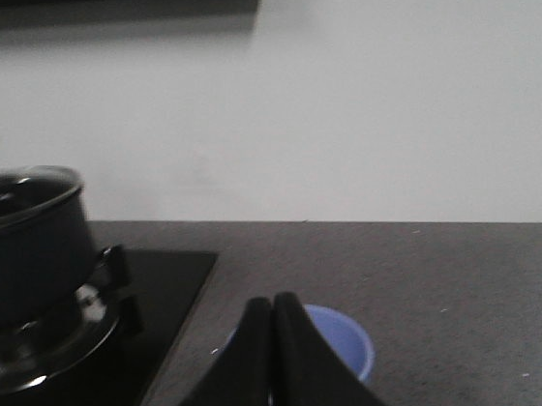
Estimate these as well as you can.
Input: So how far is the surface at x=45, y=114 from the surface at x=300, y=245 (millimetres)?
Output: approx. 388 mm
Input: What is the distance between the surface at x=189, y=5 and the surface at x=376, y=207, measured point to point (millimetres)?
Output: approx. 353 mm
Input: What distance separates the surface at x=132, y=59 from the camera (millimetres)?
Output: approx. 606 mm
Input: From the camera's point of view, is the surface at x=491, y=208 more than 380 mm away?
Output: yes
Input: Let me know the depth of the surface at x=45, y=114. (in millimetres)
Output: approx. 651 mm
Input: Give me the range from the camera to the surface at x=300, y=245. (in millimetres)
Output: approx. 598 mm
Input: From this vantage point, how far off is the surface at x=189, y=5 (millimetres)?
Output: approx. 571 mm
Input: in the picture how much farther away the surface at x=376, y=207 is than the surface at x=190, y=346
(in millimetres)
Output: approx. 213 mm
